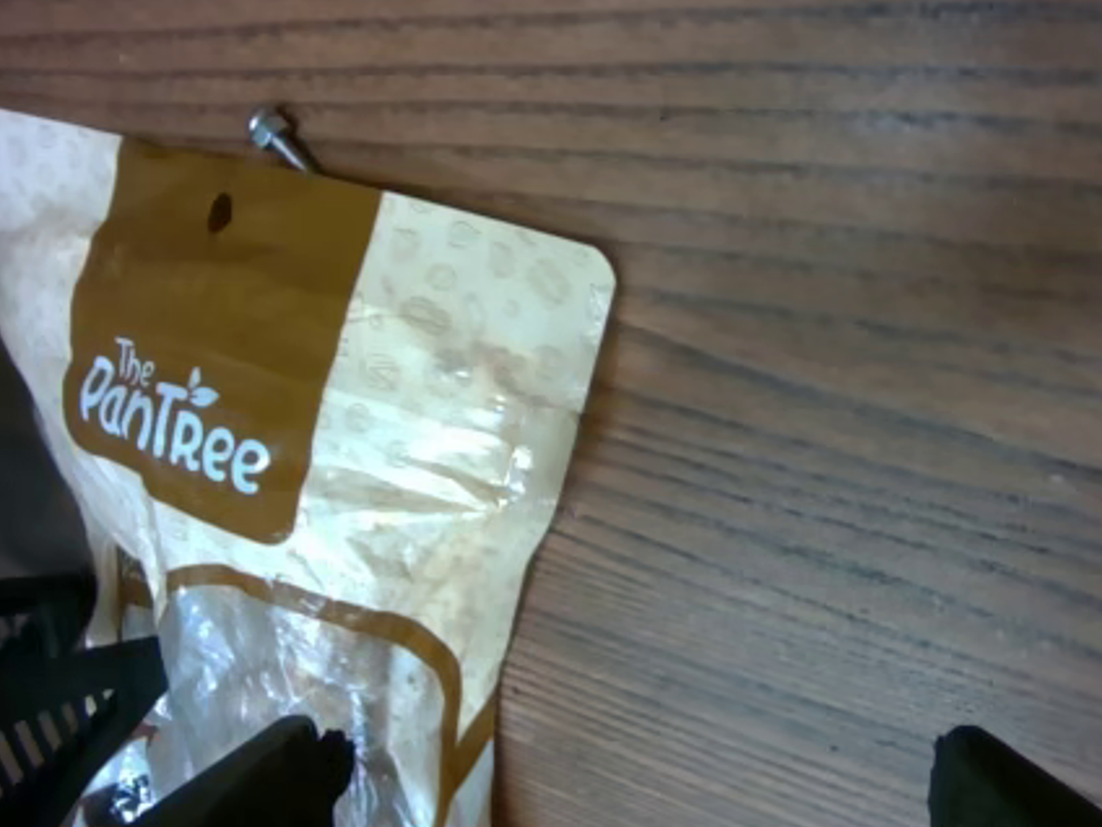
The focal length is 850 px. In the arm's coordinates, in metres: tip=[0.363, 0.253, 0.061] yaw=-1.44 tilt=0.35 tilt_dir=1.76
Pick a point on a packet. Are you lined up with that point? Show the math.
Packet: pixel (305, 341)
Going straight down, the gripper lands at: (781, 497)
Error right in the image ≈ -0.088 m
Error up in the image ≈ 0.024 m
Image right, in the arm's axes = (cos(yaw), sin(yaw)) = (cos(-1.44), sin(-1.44)) = (0.130, -0.991)
Image up, in the arm's axes = (-sin(yaw), cos(yaw)) = (0.991, 0.130)
Move = error right × image right + error up × image up = -0.088 × (0.130, -0.991) + 0.024 × (0.991, 0.130) = (0.012, 0.090) m
Target = tip + move = (0.363, 0.253) + (0.012, 0.090) = (0.375, 0.343) m
Distance to move = √(0.012² + 0.090²) = 0.091 m
Lined up (within 0.02 m)? 0.091 ≥ 0.02, so no
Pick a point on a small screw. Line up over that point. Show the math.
Small screw: pixel (271, 126)
Going straight down, the gripper lands at: (781, 497)
Error right in the image ≈ -0.101 m
Error up in the image ≈ 0.060 m
Image right, in the arm's axes = (cos(yaw), sin(yaw)) = (cos(-1.44), sin(-1.44)) = (0.130, -0.991)
Image up, in the arm's axes = (-sin(yaw), cos(yaw)) = (0.991, 0.130)
Move = error right × image right + error up × image up = -0.101 × (0.130, -0.991) + 0.060 × (0.991, 0.130) = (0.046, 0.108) m
Target = tip + move = (0.363, 0.253) + (0.046, 0.108) = (0.409, 0.361) m
Distance to move = √(0.046² + 0.108²) = 0.117 m
Lined up to begin with (within 0.02 m)? 0.117 ≥ 0.02, so no
